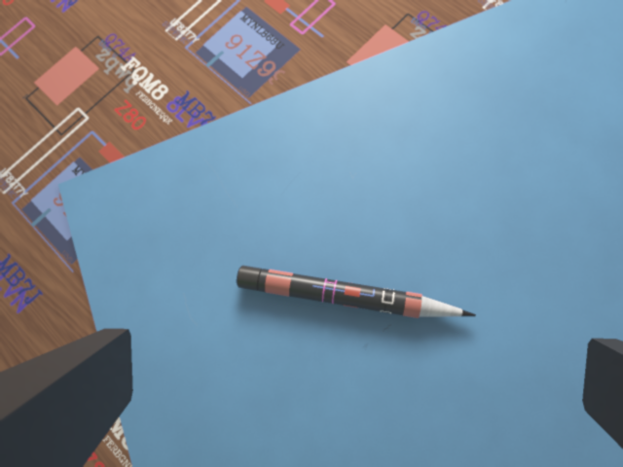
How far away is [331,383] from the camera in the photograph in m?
0.267

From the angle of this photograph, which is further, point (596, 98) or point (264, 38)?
point (264, 38)

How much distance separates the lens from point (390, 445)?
0.256 metres

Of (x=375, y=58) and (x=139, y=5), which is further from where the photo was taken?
(x=139, y=5)

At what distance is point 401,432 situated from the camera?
25.7cm

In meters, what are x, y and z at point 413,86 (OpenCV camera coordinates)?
(0.065, -0.095, 0.312)

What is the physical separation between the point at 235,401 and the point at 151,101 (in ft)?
0.664

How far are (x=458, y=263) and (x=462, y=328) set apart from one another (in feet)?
0.121

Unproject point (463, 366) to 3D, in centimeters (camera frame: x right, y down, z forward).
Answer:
(8.3, 7.2, 26.3)

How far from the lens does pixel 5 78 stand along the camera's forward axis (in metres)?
0.343

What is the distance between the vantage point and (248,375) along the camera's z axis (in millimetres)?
272

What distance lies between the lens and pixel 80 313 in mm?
292

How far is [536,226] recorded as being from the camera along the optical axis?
281mm

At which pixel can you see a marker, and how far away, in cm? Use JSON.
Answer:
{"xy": [344, 293], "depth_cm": 26.6}

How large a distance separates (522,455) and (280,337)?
0.140m

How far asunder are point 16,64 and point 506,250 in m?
0.354

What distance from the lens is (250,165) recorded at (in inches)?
12.07

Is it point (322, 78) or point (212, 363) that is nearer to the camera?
point (212, 363)
